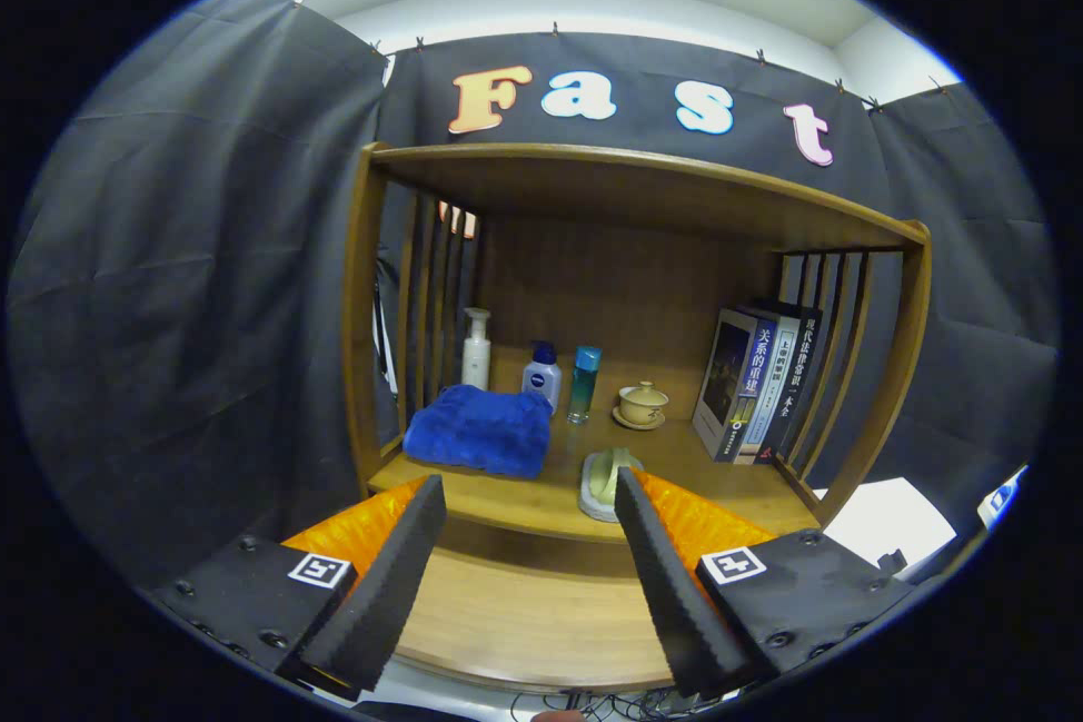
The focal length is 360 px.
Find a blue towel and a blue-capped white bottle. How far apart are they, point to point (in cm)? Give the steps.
Blue towel: pixel (480, 428), depth: about 42.3 cm
Blue-capped white bottle: pixel (539, 375), depth: about 58.7 cm
Gap across the image: about 9.3 cm
Depth gap = 58.7 - 42.3 = 16.4 cm
Distance = sqrt(gap across the image^2 + depth gap^2) = sqrt(9.3^2 + 16.4^2) = 18.9 cm
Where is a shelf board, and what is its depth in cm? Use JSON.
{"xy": [515, 503], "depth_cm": 35.9}
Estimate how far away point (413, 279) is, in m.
0.42
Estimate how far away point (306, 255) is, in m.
0.92
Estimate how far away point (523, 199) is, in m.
0.45
